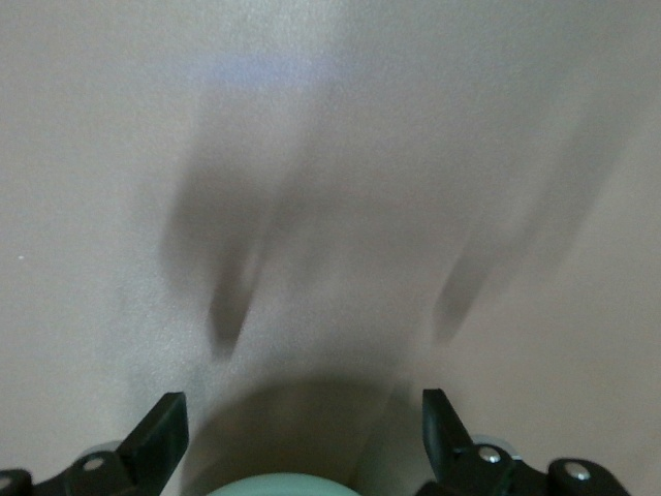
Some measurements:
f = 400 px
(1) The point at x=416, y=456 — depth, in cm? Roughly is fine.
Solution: 19 centimetres
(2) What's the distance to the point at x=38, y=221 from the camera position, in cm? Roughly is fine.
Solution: 14 centimetres
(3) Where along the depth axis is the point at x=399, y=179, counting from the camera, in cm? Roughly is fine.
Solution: 15 centimetres
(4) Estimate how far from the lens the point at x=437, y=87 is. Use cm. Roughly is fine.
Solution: 14 centimetres
